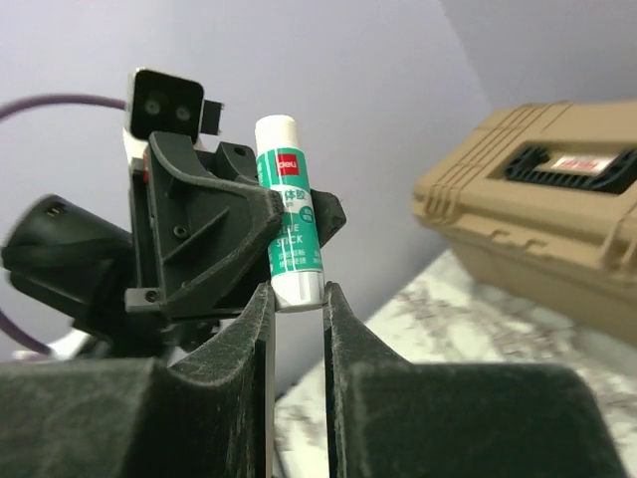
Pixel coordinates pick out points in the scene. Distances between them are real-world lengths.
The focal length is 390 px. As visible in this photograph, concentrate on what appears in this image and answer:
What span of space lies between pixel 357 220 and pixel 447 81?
1.049 feet

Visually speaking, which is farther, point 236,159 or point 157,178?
point 236,159

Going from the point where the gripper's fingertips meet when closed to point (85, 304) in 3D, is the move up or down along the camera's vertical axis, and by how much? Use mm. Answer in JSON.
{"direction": "down", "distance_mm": 21}

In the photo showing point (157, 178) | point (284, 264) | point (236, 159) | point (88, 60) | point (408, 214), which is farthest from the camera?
point (408, 214)

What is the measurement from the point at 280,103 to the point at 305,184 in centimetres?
55.7

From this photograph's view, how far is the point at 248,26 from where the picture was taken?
2.000ft

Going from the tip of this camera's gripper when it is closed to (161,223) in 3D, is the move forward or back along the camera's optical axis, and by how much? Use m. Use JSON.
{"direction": "forward", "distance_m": 0.041}

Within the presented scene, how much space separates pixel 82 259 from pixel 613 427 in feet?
1.730

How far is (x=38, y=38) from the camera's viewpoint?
0.523 m

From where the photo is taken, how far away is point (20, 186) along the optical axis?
22.11 inches

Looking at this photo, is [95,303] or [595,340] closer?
[95,303]

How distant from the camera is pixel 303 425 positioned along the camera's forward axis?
0.674 metres

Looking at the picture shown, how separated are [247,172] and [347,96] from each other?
53.0 centimetres

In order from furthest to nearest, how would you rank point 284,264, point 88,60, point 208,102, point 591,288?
point 88,60, point 591,288, point 208,102, point 284,264

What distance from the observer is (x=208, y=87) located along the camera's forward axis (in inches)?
24.18

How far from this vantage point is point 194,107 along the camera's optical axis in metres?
0.247

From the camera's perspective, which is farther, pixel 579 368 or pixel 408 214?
pixel 408 214

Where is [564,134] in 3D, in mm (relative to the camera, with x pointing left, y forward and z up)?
(-297, 471, 130)

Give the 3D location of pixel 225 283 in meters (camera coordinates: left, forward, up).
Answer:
(0.040, 0.161, -0.017)

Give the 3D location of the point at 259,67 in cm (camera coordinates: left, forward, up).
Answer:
(10.1, 63.2, 28.4)

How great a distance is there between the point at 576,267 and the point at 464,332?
0.275 m

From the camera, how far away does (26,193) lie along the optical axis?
568 millimetres

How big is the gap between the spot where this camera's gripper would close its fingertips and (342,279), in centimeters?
64.4

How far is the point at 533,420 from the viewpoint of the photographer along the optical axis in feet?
0.100

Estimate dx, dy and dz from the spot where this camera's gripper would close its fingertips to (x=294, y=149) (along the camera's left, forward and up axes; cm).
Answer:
(0.5, 0.1, 5.5)

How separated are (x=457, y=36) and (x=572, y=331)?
0.556 m

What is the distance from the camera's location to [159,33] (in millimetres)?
571
